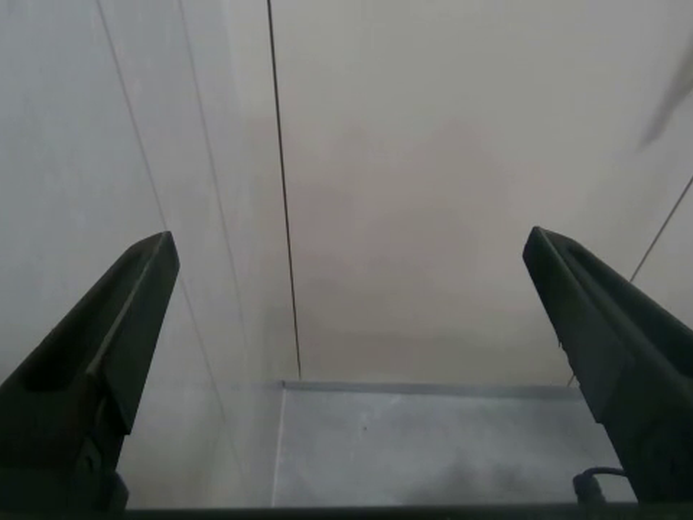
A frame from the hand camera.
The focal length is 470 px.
(1) Hey, which is nearer the camera, point x=520, y=405 or point x=285, y=500?
Solution: point x=285, y=500
(2) If I'm looking through this camera, how far away is point x=327, y=84? Roughly is fine.
Solution: 39 cm
(3) I need to know which is nearer the camera, point x=536, y=431 or point x=448, y=308.
Solution: point x=448, y=308
(4) What's the depth to point x=660, y=224? Roughly is fine.
Solution: 50 cm
